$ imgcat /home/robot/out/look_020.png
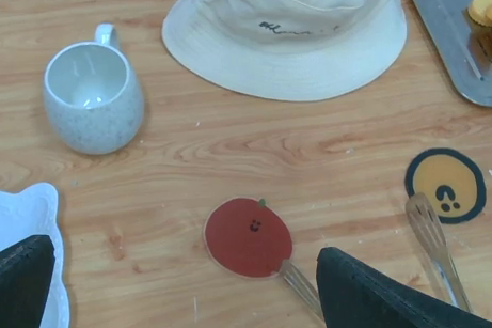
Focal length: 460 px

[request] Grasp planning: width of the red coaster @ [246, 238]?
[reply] about 8.2 centimeters
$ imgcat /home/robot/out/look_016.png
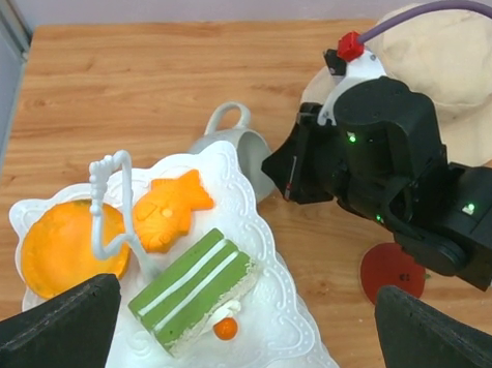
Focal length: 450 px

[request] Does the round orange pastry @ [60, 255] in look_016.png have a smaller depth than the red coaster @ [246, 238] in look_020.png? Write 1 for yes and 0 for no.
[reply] 1
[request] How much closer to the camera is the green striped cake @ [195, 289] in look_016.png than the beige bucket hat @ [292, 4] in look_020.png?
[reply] 20.8 centimeters
